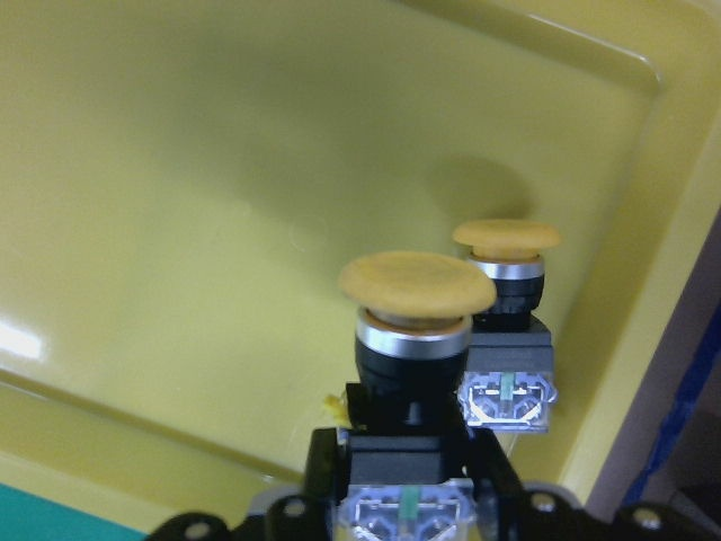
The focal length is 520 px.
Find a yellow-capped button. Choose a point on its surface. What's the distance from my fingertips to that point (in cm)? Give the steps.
Where the fingertips would meet: pixel (401, 459), depth ~ 16.0 cm
Yellow-capped button: pixel (493, 239), depth ~ 18.4 cm
Forward = object depth - fingertip depth = 18.4 - 16.0 = 2.4 cm
Right of the fingertips ~ 3.4 cm
Down from the fingertips ~ -6.9 cm
Straight-line distance = sqrt(forward**2 + right**2 + down**2) = sqrt(2.4**2 + 3.4**2 + (-6.9)**2) = 8.1 cm
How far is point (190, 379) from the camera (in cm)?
23.0
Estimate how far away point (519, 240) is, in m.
0.182
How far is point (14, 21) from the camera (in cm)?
21.0
